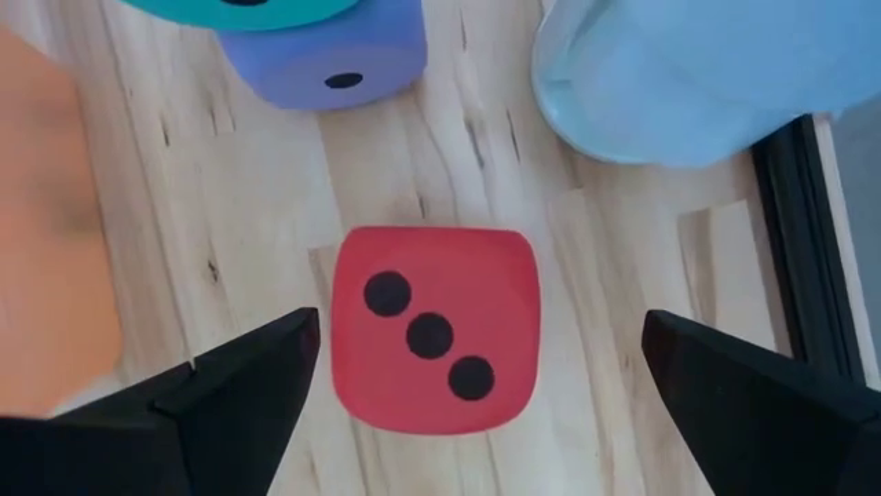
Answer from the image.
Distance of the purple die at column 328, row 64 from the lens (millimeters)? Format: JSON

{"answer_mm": 182}

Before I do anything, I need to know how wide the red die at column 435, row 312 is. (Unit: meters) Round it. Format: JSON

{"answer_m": 0.08}

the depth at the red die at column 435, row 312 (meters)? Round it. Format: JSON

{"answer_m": 0.16}

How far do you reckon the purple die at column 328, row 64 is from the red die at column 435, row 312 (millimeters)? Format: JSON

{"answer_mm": 109}

